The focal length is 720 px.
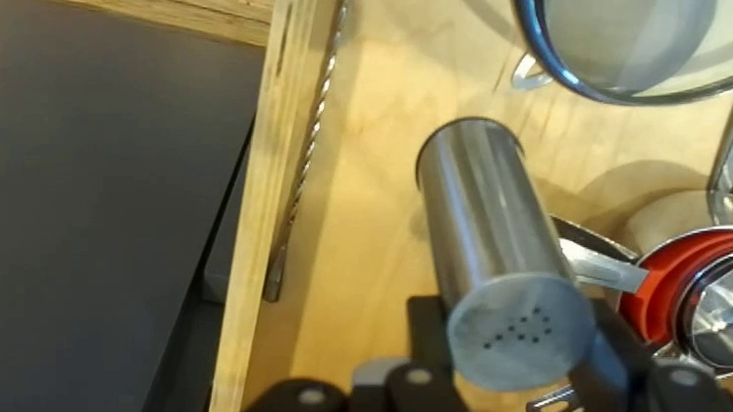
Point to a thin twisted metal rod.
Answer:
(315, 119)

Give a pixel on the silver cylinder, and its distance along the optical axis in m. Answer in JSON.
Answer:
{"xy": [492, 204], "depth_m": 0.179}

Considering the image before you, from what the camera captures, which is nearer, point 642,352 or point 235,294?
point 642,352

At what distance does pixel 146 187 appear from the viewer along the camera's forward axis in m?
0.487

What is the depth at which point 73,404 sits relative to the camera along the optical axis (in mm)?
301

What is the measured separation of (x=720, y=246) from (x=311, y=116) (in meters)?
0.186

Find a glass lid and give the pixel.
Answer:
(626, 35)

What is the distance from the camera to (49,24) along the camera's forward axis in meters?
0.751

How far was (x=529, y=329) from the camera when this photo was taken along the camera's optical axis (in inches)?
6.11

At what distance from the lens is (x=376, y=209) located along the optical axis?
346 mm

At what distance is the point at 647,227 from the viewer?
1.072ft

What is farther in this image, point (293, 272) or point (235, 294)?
point (293, 272)

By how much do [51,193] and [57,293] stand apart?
0.109 metres

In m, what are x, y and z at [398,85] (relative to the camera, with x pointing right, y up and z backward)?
(0.014, 0.052, -0.319)

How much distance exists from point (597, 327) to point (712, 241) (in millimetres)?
185

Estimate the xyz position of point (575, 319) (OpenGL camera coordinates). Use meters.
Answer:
(0.046, -0.025, -0.155)

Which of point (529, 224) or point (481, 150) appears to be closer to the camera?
point (529, 224)

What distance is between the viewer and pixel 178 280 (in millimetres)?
401

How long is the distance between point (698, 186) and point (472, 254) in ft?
0.739

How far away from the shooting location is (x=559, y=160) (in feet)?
1.103
